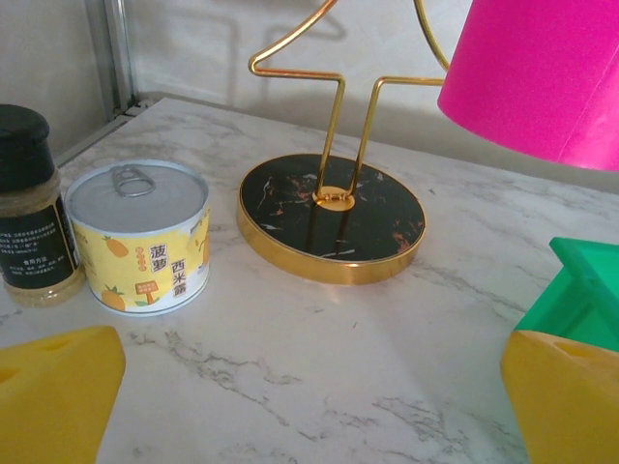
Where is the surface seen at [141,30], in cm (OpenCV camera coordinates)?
(-19.6, -23.6, 44.2)

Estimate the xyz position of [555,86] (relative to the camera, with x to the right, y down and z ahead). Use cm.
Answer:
(7.7, -4.5, 11.7)

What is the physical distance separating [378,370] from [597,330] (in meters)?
0.110

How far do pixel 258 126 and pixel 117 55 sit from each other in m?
0.190

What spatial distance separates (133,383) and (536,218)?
1.236 ft

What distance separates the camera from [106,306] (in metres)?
0.221

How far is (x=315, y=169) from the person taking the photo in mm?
345

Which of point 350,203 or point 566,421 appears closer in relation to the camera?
point 566,421

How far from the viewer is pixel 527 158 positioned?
0.459m

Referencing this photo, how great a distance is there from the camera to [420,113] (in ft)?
1.462

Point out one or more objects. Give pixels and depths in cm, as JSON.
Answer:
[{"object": "tin", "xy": [140, 237], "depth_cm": 18.8}]

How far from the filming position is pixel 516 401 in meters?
0.089

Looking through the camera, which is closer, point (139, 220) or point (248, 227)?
point (139, 220)

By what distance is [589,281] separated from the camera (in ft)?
0.602

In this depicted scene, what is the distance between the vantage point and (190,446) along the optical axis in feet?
0.563

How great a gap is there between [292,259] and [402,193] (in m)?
0.131

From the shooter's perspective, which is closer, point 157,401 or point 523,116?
point 523,116

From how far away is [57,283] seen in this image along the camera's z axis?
213 mm
